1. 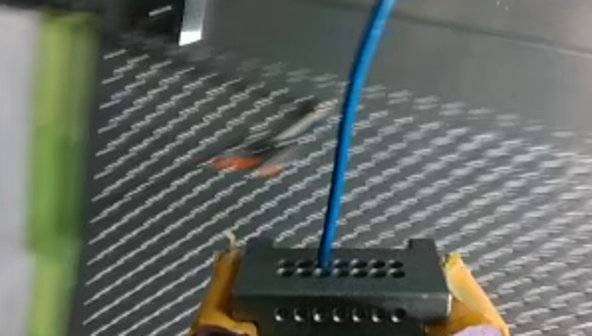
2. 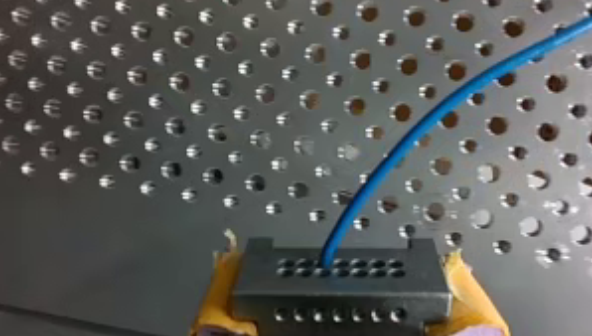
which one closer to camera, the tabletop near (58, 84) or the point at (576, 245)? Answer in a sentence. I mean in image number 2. The point at (576, 245) sits closer.
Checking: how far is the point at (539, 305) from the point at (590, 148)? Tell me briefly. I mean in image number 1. Just about 12.9 centimeters.
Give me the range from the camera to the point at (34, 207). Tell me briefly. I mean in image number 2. 29.3 centimeters or so.
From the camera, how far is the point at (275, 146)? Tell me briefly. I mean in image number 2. About 26.7 centimeters from the camera.
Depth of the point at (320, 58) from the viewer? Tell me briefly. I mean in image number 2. Approximately 26.2 centimeters.
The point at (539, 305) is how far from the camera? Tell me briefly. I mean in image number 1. 45.4 centimeters, roughly.
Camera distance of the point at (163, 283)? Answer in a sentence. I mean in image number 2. It's roughly 28.1 centimeters from the lens.
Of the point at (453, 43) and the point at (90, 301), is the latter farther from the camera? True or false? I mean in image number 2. true
